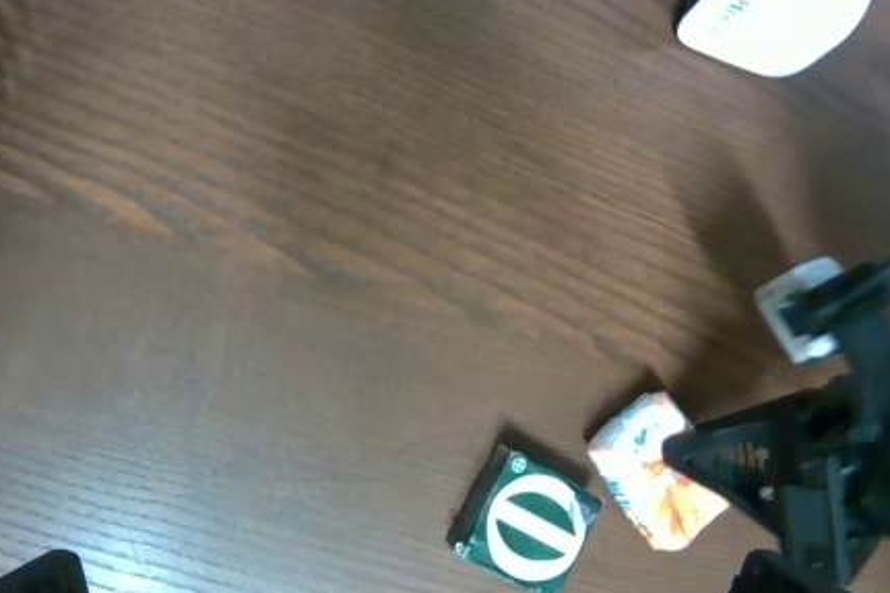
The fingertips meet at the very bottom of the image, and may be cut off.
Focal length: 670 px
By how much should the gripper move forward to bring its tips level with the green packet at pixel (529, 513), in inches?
That'd be 8.3 inches.
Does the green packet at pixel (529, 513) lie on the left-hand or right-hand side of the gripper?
The green packet at pixel (529, 513)? right.
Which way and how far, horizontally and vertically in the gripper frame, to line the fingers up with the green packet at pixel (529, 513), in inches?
Shift 2.6 inches to the right and 6.3 inches down.
